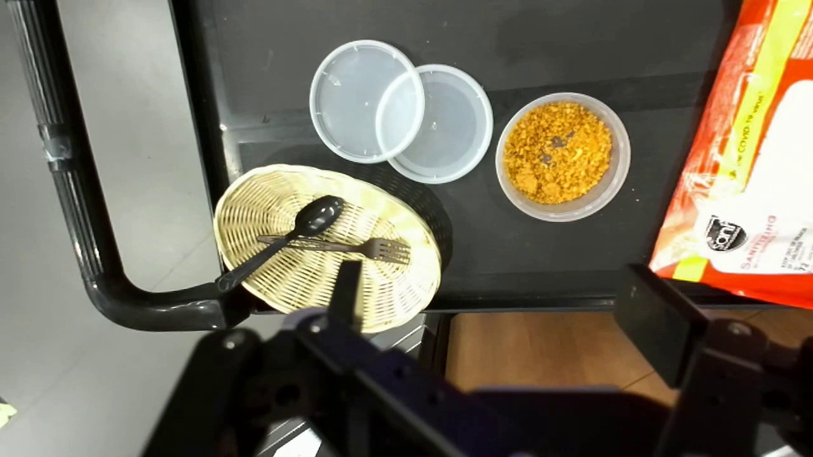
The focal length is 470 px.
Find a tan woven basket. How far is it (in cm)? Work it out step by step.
Location: (407, 280)
Opposite edges: (213, 219), (440, 274)
Span in the image = sqrt((440 - 213)**2 + (274 - 219)**2) = 234 px
Actual span ~ 24.2 cm
Depth = focal length * actual span / span in the image = 470 * 24.2 / 234 = 48.6 cm
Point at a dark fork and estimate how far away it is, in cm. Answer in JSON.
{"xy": [383, 250], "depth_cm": 51.2}
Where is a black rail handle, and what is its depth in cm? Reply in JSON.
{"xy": [69, 176], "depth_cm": 42.4}
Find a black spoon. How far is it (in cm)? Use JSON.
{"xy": [316, 216], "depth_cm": 50.8}
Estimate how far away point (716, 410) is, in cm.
8.1
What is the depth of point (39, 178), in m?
1.439
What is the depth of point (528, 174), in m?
0.459
